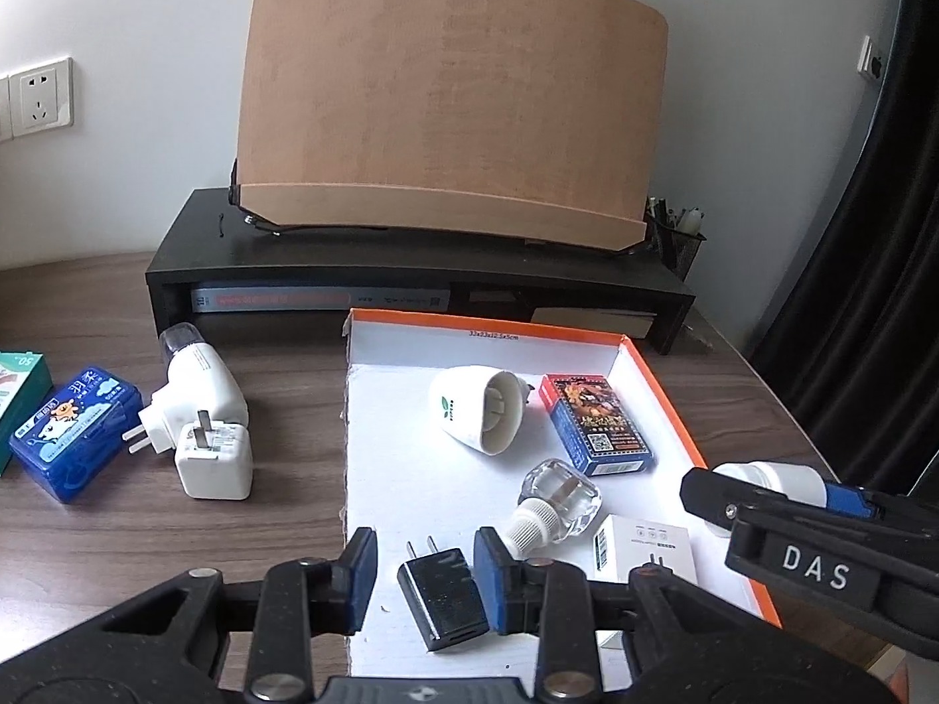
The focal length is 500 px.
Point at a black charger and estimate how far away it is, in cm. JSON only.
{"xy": [442, 596], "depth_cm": 23.1}
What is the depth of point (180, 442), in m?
0.251
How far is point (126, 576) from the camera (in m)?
0.227
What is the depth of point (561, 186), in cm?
40.9
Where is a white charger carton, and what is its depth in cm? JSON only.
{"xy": [644, 547], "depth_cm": 26.0}
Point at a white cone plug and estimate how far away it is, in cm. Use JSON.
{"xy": [478, 407], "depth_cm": 29.0}
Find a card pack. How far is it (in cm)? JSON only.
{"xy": [597, 424], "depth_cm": 34.3}
